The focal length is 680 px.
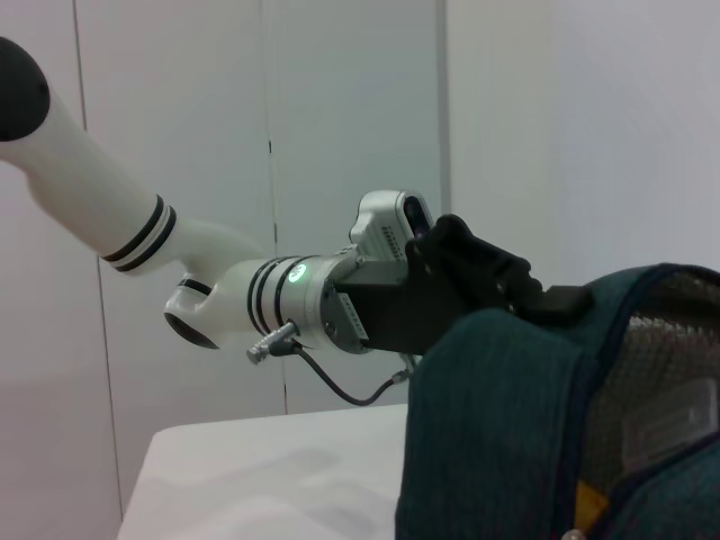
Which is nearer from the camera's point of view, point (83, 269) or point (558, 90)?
point (558, 90)

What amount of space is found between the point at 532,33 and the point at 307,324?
0.817m

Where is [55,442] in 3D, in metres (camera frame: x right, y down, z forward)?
(-0.692, 0.377, 1.525)

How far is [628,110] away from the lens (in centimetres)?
81.5

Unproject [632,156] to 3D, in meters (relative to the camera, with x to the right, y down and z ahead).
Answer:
(0.314, -0.138, 0.814)

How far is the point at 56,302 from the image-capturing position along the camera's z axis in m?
1.484

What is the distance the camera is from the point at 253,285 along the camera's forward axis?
42.9cm

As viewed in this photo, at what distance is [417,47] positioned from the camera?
144.9 centimetres

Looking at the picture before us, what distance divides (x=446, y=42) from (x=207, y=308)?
3.652 feet

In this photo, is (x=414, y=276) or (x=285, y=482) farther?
(x=285, y=482)

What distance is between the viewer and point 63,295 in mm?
1483

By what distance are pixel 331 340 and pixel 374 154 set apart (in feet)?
3.747

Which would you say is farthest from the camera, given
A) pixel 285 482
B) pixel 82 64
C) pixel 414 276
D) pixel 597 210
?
pixel 82 64

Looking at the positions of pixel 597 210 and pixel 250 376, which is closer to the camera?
pixel 597 210

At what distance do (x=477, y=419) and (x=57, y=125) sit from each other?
11.99 inches

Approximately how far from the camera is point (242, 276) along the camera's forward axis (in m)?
0.447

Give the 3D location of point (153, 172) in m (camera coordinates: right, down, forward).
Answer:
(-0.454, -0.213, 1.453)

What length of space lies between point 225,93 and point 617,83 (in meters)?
0.865

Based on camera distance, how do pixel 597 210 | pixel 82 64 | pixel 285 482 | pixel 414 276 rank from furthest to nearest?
pixel 82 64, pixel 597 210, pixel 285 482, pixel 414 276

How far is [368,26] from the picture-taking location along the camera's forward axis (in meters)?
1.439

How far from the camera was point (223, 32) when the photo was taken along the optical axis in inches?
55.96

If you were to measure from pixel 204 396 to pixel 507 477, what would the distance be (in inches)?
55.35

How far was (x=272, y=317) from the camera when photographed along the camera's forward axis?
410 millimetres
